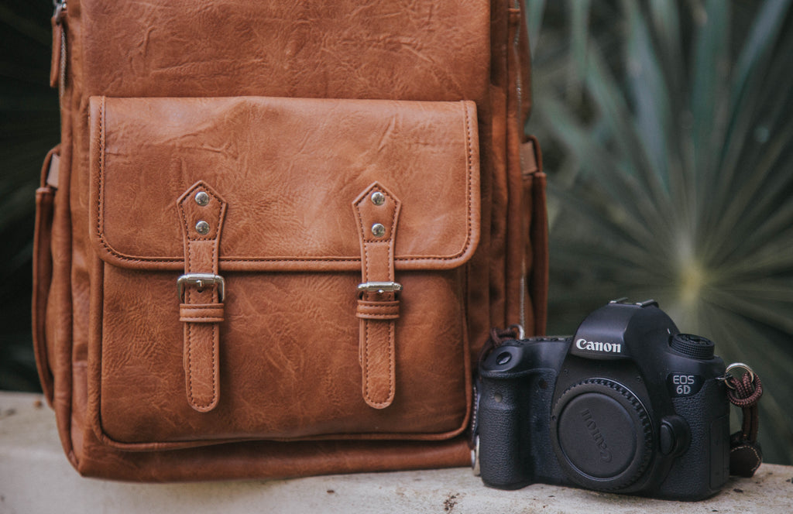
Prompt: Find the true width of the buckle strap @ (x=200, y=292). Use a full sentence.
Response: The buckle strap @ (x=200, y=292) is approximately 2.7 centimeters in width.

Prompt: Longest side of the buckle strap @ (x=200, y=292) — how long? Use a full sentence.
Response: Judging from the image, the buckle strap @ (x=200, y=292) is about 13.7 centimeters long.

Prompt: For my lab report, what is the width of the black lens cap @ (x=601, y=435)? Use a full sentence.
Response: The real-world width of the black lens cap @ (x=601, y=435) is close to 6.3 centimeters.

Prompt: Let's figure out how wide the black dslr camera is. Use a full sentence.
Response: The breadth of the black dslr camera is about 14.0 centimeters.

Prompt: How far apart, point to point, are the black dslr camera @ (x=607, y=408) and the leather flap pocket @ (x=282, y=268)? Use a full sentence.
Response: The leather flap pocket @ (x=282, y=268) lies at a distance from the black dslr camera @ (x=607, y=408) of about 20.6 centimeters.

